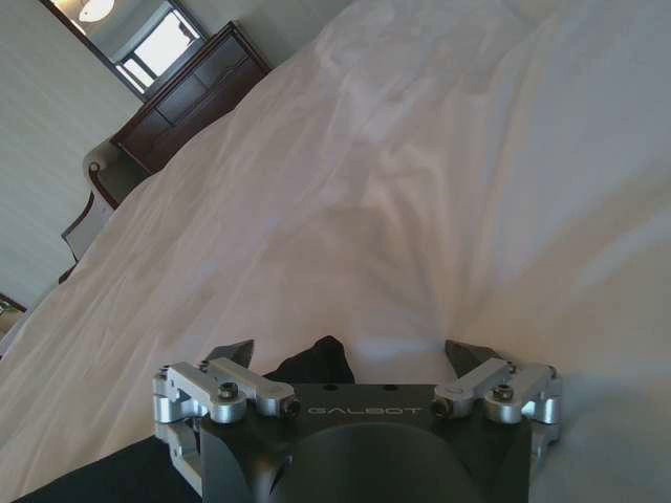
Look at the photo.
the spot at x=151, y=233 depth	69.5 cm.
the spot at x=27, y=45 observed depth	289.4 cm.
the spot at x=634, y=31 z-depth	20.8 cm.
depth to the spot at x=134, y=119	277.9 cm.
foreground pick, the spot at x=509, y=262 vs the spot at x=195, y=119	The spot at x=509, y=262.
